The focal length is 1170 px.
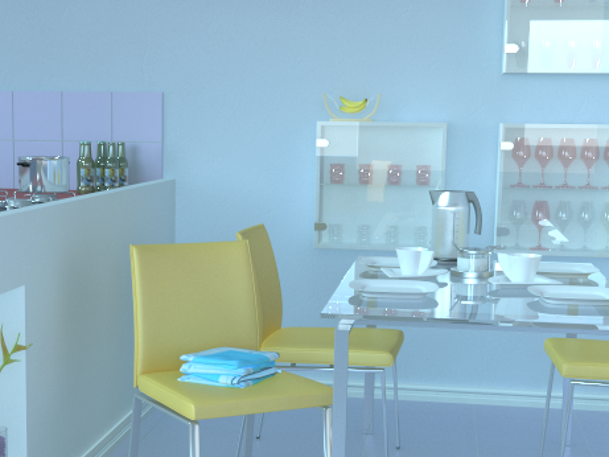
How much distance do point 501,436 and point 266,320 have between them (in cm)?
94

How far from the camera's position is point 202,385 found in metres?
2.85

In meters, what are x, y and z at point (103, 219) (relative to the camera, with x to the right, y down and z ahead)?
(-0.60, -0.03, 3.47)

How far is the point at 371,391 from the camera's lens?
12.6 feet

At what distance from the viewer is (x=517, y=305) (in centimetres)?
285

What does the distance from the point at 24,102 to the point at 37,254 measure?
5.49 ft

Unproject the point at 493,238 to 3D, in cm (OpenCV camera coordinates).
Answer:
(68, 4, 428)

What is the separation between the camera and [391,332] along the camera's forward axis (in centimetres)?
363

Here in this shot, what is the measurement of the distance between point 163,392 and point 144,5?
1.97 meters

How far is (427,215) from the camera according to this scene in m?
4.14

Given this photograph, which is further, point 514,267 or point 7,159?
point 7,159

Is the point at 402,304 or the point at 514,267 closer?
the point at 402,304

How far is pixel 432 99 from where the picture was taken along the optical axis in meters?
4.26

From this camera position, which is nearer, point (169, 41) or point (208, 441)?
point (208, 441)

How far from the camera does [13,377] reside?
283cm

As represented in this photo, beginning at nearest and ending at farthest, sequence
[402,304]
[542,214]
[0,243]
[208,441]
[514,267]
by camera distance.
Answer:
[0,243], [402,304], [514,267], [208,441], [542,214]

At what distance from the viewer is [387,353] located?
332 cm

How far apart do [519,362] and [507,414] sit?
215 mm

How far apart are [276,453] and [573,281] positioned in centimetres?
104

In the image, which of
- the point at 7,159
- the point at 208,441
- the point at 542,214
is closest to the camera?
the point at 208,441

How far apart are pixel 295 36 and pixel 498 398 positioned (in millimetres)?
1513

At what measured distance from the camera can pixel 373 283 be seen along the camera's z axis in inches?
122

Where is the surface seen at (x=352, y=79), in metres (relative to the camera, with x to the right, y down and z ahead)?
(0.17, -0.53, 4.29)
